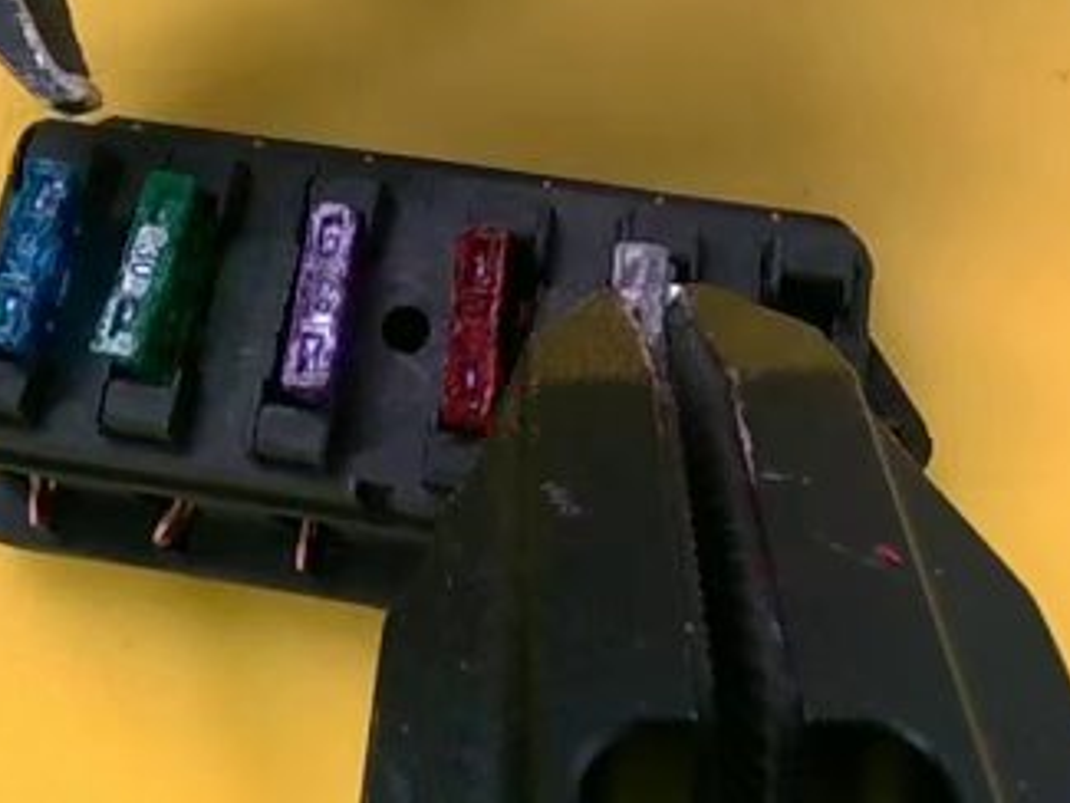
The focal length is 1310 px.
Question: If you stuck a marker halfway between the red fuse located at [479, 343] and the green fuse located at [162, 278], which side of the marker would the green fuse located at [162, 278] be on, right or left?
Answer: Left

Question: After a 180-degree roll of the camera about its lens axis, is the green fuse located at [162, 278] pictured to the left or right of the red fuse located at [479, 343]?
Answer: Right

